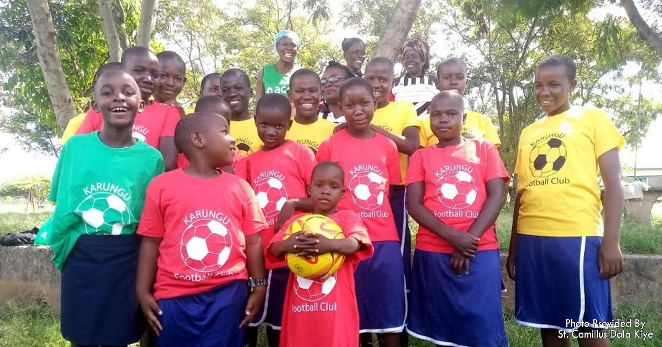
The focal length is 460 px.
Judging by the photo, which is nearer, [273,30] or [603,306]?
[603,306]

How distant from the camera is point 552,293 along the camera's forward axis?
2.41 meters

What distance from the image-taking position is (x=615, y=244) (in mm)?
2318

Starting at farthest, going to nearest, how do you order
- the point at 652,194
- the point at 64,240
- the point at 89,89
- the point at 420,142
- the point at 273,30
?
the point at 273,30, the point at 89,89, the point at 652,194, the point at 420,142, the point at 64,240

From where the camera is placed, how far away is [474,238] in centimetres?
235

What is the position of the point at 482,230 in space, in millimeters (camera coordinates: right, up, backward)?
(794, -296, -2385)

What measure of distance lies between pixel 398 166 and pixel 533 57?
11.5m

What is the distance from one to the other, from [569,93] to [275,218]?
1829 mm

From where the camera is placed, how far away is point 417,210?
2520mm

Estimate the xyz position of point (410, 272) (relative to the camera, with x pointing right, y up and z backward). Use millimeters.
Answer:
(503, -628, -2889)

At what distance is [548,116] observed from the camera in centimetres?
264

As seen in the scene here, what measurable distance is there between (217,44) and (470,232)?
15500 mm

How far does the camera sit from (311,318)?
214 cm

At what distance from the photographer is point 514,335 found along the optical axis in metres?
3.13

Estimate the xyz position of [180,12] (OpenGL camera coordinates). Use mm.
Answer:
(-4461, 4753, -13469)

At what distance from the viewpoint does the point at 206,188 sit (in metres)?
2.04

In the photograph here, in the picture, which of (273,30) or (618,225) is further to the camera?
(273,30)

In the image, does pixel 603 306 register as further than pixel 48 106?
No

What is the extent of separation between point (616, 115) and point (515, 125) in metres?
6.27

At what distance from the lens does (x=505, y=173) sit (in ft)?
8.28

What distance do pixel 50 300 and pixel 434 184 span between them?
11.6 ft

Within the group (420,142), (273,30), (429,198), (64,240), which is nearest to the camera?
(64,240)

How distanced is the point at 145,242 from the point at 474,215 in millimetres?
1656
